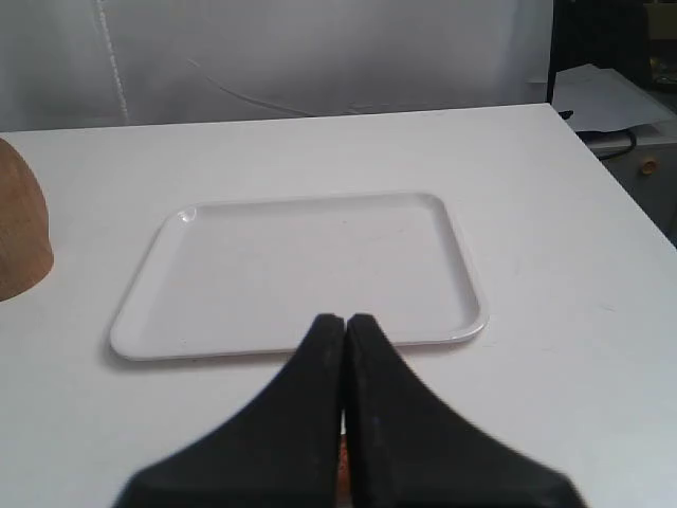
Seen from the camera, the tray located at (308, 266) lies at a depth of 435mm.
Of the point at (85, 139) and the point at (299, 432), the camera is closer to the point at (299, 432).
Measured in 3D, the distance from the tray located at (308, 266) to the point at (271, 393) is 354mm.
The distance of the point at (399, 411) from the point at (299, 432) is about 15mm.
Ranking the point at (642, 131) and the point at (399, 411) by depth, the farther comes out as the point at (642, 131).
